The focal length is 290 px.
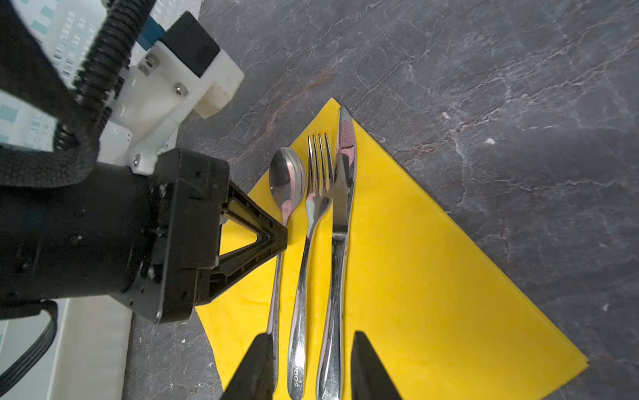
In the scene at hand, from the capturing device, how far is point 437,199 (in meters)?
0.171

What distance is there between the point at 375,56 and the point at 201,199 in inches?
6.69

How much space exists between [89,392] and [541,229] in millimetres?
361

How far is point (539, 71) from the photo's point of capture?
158 mm

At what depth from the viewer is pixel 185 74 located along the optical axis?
14.9cm

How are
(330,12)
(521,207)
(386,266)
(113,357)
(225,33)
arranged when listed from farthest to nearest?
1. (225,33)
2. (113,357)
3. (330,12)
4. (386,266)
5. (521,207)

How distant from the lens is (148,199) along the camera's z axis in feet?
0.415

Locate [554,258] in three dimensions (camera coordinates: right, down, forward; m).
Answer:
(0.110, 0.025, 0.138)

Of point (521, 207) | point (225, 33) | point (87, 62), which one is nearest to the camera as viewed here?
point (87, 62)

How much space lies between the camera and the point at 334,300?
186mm

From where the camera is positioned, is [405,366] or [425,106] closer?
[405,366]

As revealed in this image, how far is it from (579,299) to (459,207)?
0.061m

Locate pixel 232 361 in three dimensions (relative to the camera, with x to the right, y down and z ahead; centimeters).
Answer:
(-6.7, 11.4, 22.1)

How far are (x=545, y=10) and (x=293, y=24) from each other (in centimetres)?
20.2

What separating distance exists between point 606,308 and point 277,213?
0.189m

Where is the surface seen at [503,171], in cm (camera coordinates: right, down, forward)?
(9.9, -1.5, 15.7)

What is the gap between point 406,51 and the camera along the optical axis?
0.204 m

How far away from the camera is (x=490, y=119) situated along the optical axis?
16.6 centimetres

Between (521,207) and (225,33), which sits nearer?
(521,207)

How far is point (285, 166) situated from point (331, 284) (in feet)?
0.287

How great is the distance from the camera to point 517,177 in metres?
0.153

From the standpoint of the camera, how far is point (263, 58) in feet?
0.955
